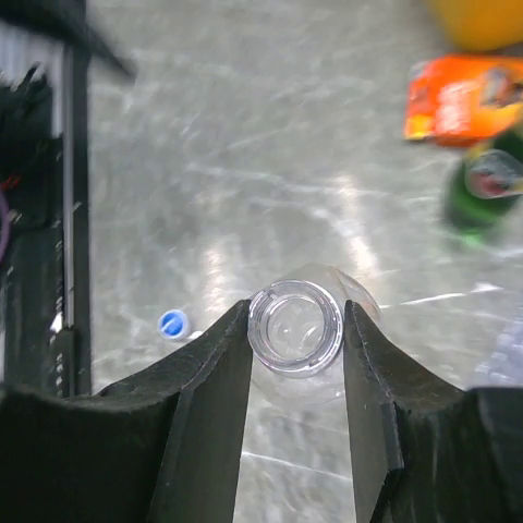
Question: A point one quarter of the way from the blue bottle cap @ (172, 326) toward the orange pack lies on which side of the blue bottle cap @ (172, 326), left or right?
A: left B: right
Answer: B

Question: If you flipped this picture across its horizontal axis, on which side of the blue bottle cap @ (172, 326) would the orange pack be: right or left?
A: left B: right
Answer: B

